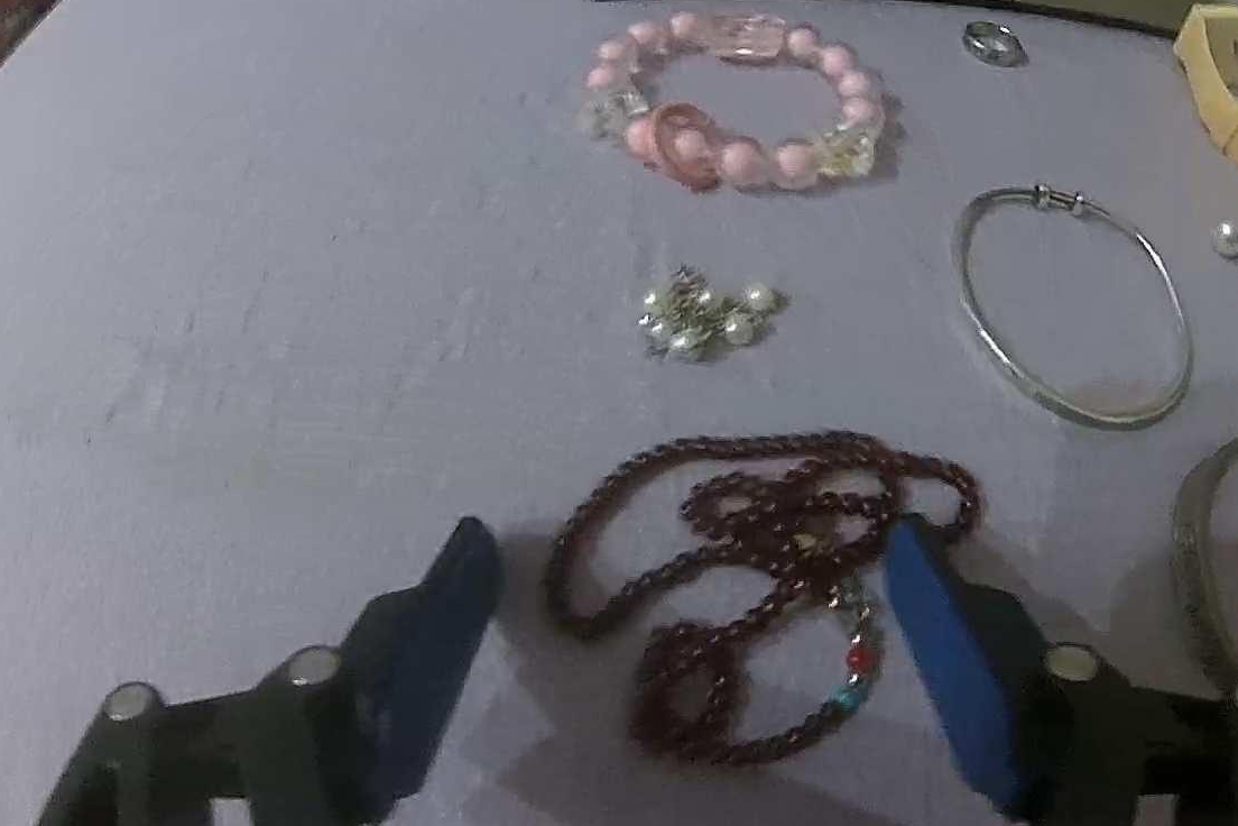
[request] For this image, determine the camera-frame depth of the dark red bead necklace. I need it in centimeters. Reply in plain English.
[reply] Close to 12.6 cm.
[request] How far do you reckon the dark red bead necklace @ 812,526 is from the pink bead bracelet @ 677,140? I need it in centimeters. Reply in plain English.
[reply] Best guess: 9.9 cm.
